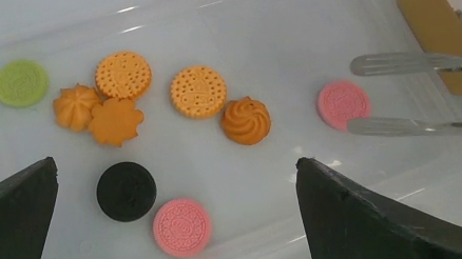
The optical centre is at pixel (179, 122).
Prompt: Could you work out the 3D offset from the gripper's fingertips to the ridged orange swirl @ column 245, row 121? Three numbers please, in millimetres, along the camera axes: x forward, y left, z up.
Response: (188, -55, 18)

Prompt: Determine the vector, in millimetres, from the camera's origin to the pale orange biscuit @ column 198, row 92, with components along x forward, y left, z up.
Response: (350, -16, 25)

